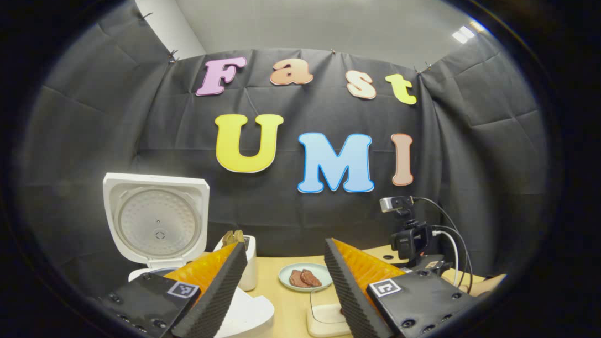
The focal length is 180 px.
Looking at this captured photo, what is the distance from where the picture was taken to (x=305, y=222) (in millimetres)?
814

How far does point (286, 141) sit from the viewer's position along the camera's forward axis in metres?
0.854

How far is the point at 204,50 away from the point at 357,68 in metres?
2.332

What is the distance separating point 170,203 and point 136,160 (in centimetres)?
75.0

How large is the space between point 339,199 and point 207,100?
3.112ft

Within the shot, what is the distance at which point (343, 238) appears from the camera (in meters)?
0.822

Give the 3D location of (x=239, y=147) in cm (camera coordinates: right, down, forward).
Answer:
(-29.9, -12.3, 82.8)

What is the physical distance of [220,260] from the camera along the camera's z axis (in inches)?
4.13

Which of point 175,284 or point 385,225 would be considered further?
point 385,225

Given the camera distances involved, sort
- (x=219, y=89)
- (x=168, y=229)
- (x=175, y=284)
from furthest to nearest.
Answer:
(x=219, y=89)
(x=168, y=229)
(x=175, y=284)

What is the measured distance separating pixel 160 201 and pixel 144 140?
2.699 ft

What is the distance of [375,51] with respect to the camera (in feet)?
5.945

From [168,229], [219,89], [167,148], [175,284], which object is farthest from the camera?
[219,89]

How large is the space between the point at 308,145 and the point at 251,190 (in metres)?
0.368

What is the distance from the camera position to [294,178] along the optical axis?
0.834 m

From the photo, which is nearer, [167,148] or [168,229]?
[168,229]

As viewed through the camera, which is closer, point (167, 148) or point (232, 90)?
point (167, 148)

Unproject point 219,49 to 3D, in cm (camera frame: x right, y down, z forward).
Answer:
(-112.0, -201.8, 182.1)

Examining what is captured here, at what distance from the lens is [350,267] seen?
0.324 ft

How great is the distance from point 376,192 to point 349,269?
83.7 cm

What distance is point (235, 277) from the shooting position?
10.2 cm

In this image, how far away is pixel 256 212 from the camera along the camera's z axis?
2.610 ft

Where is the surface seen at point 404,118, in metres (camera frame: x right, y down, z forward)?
(0.658, -0.352, 0.926)
